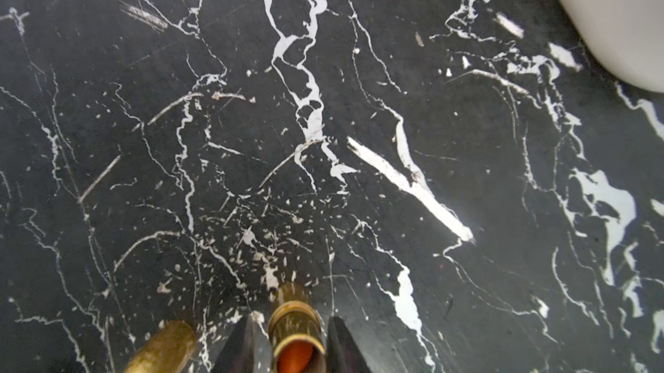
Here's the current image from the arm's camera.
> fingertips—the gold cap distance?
0.053 m
